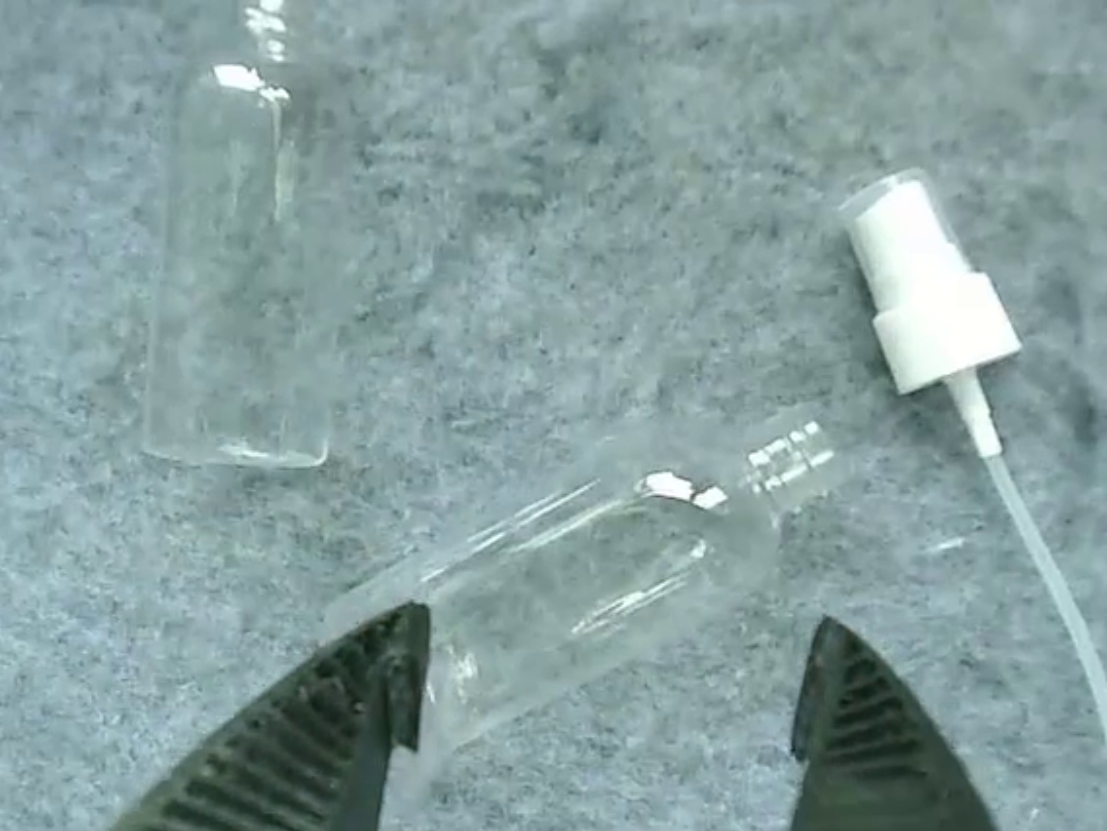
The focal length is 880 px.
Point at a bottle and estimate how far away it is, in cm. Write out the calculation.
Location: (653, 535)
Edges: (547, 496), (638, 657)
Span in pixels = √((638 − 547)² + (657 − 496)²) = 185 px
True span ≈ 4.3 cm
Distance = focal length × true span ÷ span in pixels = 880 × 4.3 ÷ 185 = 20.5 cm
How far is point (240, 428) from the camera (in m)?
0.23
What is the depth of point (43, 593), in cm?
24.8
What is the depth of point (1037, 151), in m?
0.18
